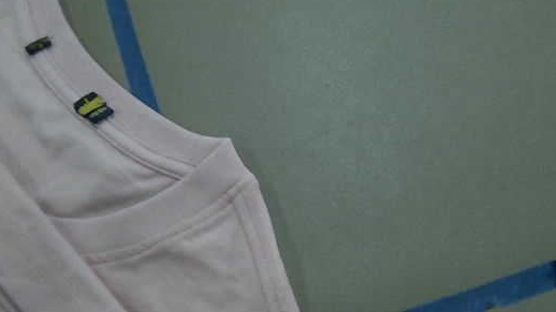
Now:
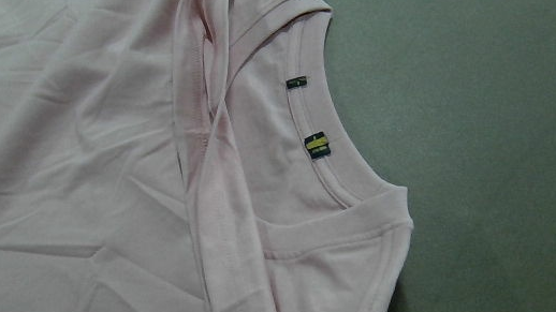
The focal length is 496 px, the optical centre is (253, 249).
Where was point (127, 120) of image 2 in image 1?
out of view
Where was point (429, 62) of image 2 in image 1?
out of view
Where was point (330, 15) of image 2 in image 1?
out of view
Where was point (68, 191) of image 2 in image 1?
out of view
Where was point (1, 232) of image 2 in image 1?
out of view
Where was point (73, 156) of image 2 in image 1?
out of view
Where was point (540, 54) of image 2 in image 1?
out of view
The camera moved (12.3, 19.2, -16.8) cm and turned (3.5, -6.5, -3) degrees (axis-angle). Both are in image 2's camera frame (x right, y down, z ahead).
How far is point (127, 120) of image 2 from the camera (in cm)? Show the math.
In image 1: out of view, so can't triangulate
Depth ≈ 31.8 cm
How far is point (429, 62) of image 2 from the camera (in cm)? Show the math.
In image 1: out of view, so can't triangulate
Depth ≈ 29.1 cm
